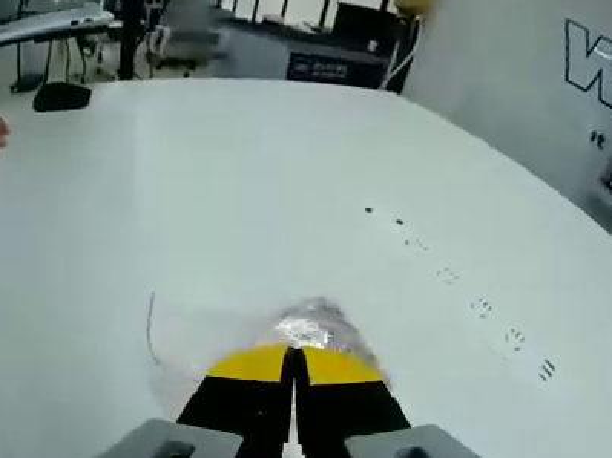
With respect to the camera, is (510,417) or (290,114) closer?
(510,417)

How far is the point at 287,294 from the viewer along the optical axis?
0.710 feet

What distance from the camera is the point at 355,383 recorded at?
89mm

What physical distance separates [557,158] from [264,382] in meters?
2.039

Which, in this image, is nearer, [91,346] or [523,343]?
[91,346]

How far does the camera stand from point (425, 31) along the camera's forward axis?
1.975 m

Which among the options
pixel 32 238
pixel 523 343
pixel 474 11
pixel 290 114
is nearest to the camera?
pixel 32 238

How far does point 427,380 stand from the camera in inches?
7.19

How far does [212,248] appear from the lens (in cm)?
23.2

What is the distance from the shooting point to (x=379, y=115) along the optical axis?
64.4cm

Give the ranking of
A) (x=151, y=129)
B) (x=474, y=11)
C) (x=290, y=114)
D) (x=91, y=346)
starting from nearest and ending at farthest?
(x=91, y=346) → (x=151, y=129) → (x=290, y=114) → (x=474, y=11)

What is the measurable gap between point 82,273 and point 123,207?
7.8cm

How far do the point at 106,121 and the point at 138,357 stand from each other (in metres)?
0.336

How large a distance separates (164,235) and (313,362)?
17.2cm

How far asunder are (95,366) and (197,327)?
6.6 centimetres

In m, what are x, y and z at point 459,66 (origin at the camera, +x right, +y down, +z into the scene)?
(1.086, -1.085, 1.841)

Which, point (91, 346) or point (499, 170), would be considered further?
point (499, 170)

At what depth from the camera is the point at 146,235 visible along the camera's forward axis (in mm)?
223

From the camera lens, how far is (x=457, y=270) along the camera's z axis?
28.0 centimetres

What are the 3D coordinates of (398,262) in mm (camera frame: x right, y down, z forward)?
(80, 30, 272)

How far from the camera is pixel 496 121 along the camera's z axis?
1723mm

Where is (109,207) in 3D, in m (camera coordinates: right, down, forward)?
(-0.163, -0.014, 0.233)

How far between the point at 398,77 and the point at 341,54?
0.539m
